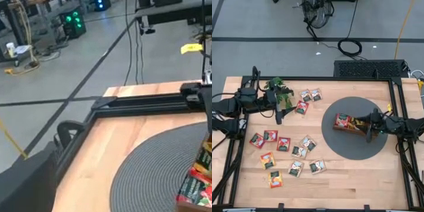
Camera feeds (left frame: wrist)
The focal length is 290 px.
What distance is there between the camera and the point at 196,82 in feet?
1.62

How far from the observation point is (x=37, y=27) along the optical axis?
5027 millimetres

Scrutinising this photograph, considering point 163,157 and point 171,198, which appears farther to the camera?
point 163,157

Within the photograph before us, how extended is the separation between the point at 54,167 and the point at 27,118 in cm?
294.6

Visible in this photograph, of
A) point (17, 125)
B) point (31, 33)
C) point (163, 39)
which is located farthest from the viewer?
point (31, 33)

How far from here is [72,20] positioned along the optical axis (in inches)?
205.00

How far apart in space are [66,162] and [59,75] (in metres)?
3.25

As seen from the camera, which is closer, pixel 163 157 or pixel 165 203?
pixel 165 203

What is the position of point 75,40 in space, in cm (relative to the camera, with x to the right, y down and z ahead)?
(-54.7, -118.1, 523.4)

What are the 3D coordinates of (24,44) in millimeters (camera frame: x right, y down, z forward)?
(-1345, -1024, 4904)

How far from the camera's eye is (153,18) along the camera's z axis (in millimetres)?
1185

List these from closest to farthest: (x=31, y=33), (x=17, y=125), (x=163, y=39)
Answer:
1. (x=17, y=125)
2. (x=163, y=39)
3. (x=31, y=33)

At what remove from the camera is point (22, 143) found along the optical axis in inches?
100.69

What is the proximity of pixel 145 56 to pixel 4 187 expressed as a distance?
3.61m

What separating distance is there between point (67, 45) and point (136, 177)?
4.68 metres

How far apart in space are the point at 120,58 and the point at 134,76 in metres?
0.71

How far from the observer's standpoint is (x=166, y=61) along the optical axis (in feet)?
10.73

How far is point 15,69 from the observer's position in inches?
176.77

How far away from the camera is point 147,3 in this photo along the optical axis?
1.20 metres

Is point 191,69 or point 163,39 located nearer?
point 191,69

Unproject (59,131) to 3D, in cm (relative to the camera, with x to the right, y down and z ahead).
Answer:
(-11.4, 6.3, 73.3)

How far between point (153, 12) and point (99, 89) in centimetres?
197.3

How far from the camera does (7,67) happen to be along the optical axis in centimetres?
469.7
